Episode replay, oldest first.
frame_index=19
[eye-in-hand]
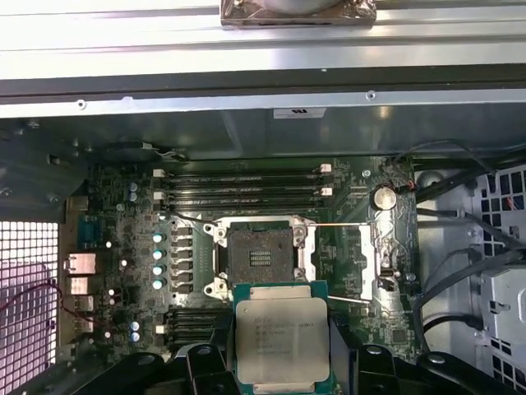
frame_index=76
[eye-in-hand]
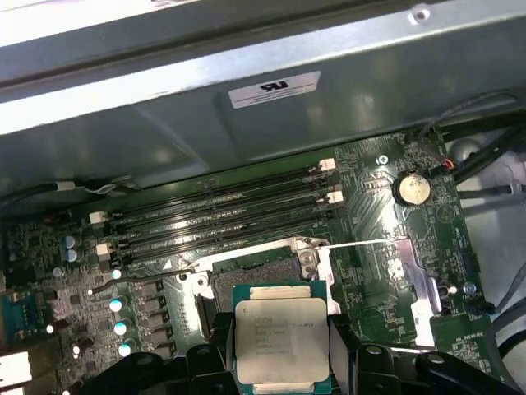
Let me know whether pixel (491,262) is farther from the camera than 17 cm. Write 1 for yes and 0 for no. 1
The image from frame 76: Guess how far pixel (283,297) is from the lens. Measured from the camera, pixel (283,297) is 15.4 cm away.
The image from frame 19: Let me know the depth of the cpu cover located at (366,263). Measured from the camera, the cpu cover located at (366,263) is 29.3 cm away.
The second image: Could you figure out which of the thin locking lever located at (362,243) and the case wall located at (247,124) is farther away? Between the thin locking lever located at (362,243) and the case wall located at (247,124), the object deeper in the scene is the thin locking lever.
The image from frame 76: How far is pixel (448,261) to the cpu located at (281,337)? The straight-line distance between pixel (448,261) and the cpu located at (281,337) is 13.2 cm.
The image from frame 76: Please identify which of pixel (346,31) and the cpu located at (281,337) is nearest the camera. Looking at pixel (346,31) and the cpu located at (281,337), what sits nearer the lens is pixel (346,31).
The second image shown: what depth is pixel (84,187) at The distance from the camera to pixel (84,187) is 19.0 cm.
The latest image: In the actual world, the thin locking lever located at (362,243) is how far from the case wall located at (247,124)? The actual distance between the thin locking lever located at (362,243) and the case wall located at (247,124) is close to 12.3 cm.
